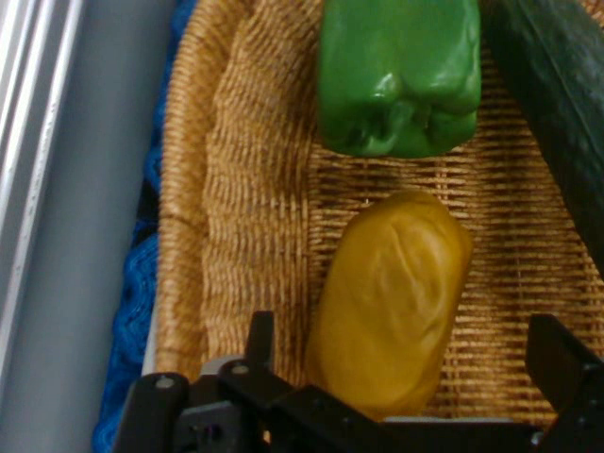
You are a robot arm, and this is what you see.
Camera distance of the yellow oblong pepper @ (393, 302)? Somewhere near 19.8 centimetres.
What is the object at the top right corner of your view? A cucumber
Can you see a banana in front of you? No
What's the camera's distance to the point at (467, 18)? About 20.8 centimetres.
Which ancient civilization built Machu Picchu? Machu Picchu was built by the Inca in the 15th century.
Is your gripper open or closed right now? Open
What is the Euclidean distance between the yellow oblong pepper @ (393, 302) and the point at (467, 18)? Roughly 10.6 centimetres.
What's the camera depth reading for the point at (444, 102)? Approximately 21.1 centimetres.
